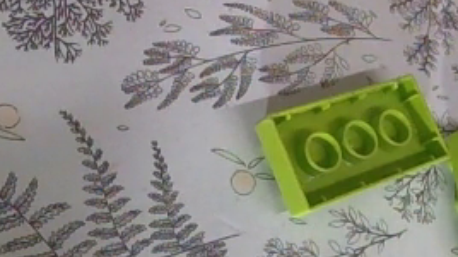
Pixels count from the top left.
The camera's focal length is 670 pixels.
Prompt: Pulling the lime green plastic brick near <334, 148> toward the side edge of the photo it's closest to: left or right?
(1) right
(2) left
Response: 1

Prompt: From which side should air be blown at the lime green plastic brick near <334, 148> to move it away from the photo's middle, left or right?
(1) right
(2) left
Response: 2

